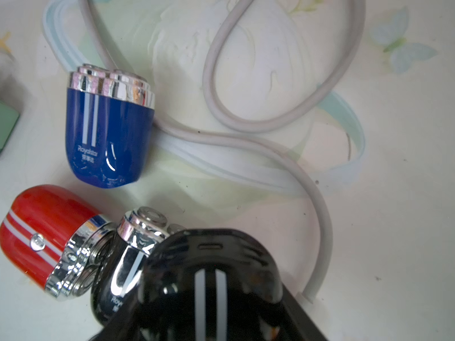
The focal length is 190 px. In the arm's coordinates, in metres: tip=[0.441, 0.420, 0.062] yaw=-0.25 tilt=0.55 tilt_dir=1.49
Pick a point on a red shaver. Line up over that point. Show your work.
Red shaver: pixel (45, 227)
Where the gripper would land: (217, 256)
Error right in the picture: about -0.108 m
Error up in the picture: about 0.022 m
Picture right, in the arm's axes = (cos(yaw), sin(yaw)) = (cos(-0.25), sin(-0.25)) = (0.969, -0.247)
Picture up, in the arm's axes = (-sin(yaw), cos(yaw)) = (0.247, 0.969)
Move = error right * picture right + error up * picture up = -0.108 * (0.969, -0.247) + 0.022 * (0.247, 0.969) = (-0.099, 0.048) m
Target = tip + move = (0.441, 0.420) + (-0.099, 0.048) = (0.342, 0.468) m
Length of the move = sqrt((-0.099)^2 + 0.048^2) = 0.110 m
Already lined up (within 0.02 m)? 0.110 >= 0.02, so no
